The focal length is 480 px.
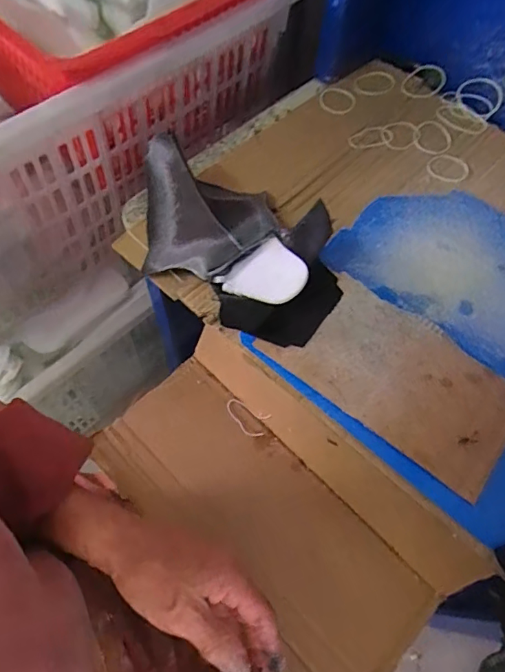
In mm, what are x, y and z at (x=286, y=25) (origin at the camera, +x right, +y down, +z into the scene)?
(48, -438, 683)

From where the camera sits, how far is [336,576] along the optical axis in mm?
455

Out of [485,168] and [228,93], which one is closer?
[485,168]

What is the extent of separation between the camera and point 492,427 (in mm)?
443

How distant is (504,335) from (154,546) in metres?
0.386

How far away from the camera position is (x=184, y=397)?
535mm

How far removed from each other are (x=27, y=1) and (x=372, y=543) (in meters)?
0.723

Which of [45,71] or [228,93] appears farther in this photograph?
[228,93]

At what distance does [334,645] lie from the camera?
1.410 ft

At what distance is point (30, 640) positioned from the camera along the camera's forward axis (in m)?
0.183

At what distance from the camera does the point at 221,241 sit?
1.593ft

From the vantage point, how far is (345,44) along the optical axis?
65.2cm

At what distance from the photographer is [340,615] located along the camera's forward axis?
1.447 feet

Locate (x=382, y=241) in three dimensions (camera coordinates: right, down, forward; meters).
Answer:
(0.144, -0.104, 0.535)

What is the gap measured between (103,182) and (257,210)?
10.70 inches

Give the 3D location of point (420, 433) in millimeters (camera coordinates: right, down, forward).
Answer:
(151, 87, 434)

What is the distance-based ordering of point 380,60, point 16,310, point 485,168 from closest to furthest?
1. point 485,168
2. point 380,60
3. point 16,310

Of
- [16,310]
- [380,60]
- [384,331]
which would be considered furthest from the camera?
[16,310]

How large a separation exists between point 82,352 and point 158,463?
327 mm

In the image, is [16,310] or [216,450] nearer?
[216,450]

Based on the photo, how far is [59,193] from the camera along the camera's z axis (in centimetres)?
62.7

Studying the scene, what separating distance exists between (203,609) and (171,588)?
0.094ft

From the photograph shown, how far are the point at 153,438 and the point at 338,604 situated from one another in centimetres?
24.0
